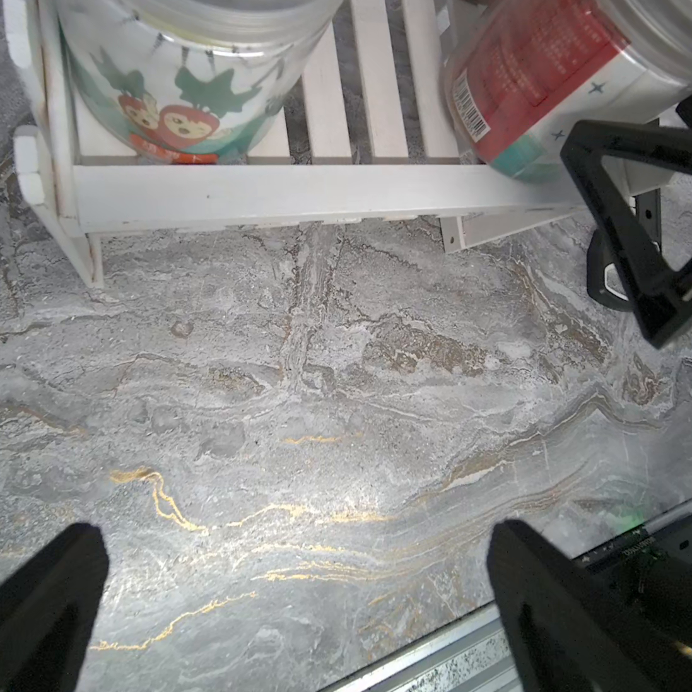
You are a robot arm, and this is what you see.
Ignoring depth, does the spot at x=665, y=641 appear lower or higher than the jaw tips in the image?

The spot at x=665, y=641 is lower in the image.

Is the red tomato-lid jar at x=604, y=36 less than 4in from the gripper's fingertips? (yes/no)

no

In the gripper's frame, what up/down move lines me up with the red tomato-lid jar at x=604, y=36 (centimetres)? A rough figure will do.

Move 10cm up.

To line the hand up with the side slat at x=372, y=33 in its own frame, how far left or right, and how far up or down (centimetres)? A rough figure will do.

You'd move 4cm right and 11cm up.

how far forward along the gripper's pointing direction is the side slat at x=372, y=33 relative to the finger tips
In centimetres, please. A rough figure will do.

Estimated 18cm.

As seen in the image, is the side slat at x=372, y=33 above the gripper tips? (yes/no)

Yes.

